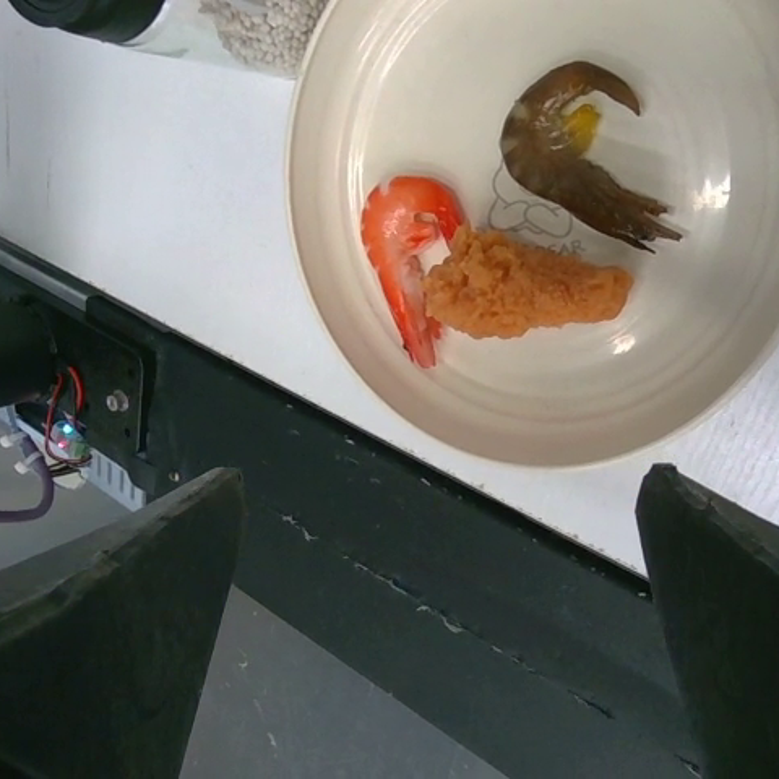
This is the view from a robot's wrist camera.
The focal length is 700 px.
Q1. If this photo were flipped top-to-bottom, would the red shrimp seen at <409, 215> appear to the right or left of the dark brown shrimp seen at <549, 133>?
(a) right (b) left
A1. b

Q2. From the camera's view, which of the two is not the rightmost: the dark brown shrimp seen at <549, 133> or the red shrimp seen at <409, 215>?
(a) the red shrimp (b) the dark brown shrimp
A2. a

